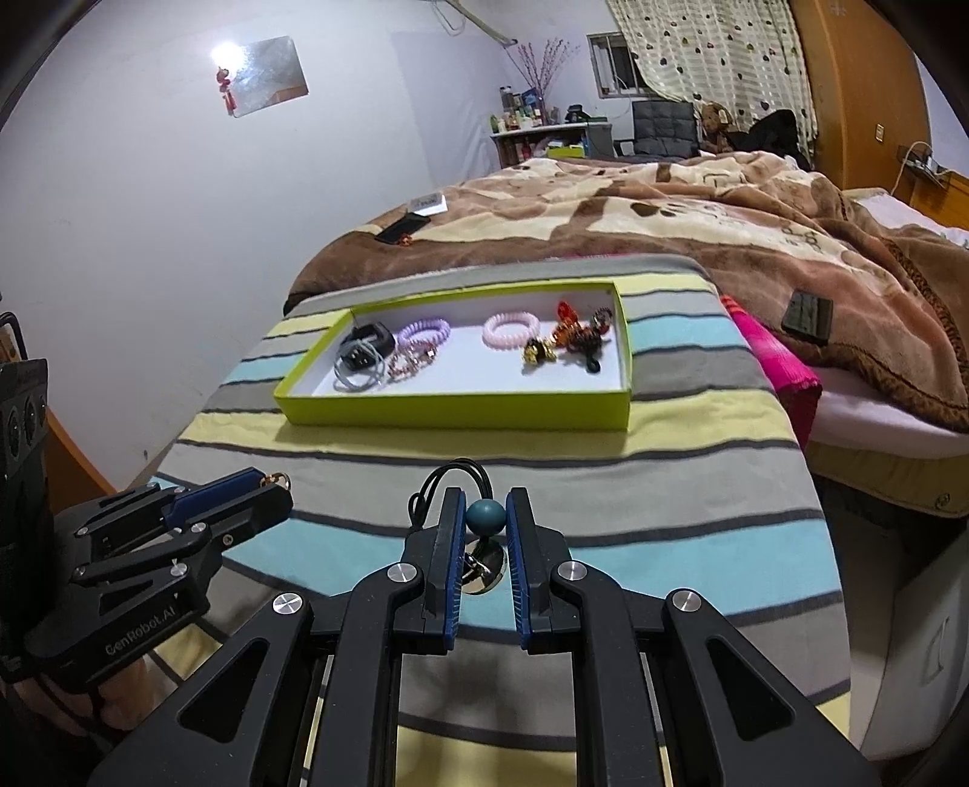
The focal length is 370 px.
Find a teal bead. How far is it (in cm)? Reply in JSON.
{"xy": [486, 514], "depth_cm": 11.6}
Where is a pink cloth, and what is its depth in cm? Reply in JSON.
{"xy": [795, 384], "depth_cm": 31.1}
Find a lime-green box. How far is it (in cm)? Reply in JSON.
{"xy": [513, 400], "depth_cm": 22.2}
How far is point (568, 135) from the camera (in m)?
1.98
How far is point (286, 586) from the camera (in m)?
0.18
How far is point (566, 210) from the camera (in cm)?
80.4
